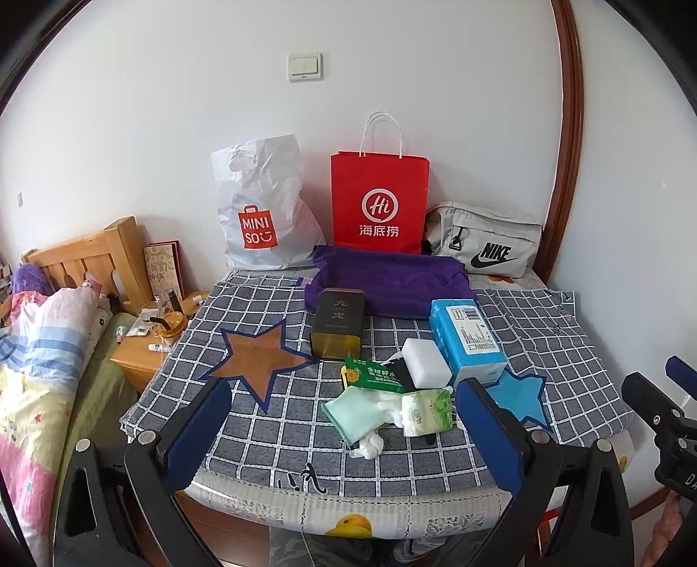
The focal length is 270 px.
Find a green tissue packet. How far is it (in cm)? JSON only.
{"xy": [427, 412], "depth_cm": 29.9}
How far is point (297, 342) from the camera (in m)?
0.457
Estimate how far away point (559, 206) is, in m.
0.617
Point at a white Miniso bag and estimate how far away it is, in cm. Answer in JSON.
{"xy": [262, 210], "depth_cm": 52.3}
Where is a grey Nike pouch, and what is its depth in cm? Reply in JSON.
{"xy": [488, 247], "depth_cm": 61.1}
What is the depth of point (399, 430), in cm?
33.0
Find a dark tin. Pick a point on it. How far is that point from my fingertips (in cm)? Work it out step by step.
Where the fingertips would meet: pixel (343, 373), depth ≈ 13.1 cm
Dark tin: pixel (339, 323), depth ≈ 41.1 cm
Ahead = object depth - fingertip depth = 41.1 - 13.1 = 28.0 cm
Right of the fingertips ≈ -0.8 cm
Down from the fingertips ≈ -0.4 cm
Distance = sqrt(ahead^2 + right^2 + down^2) = sqrt(28.0^2 + (-0.8)^2 + (-0.4)^2) = 28.0 cm
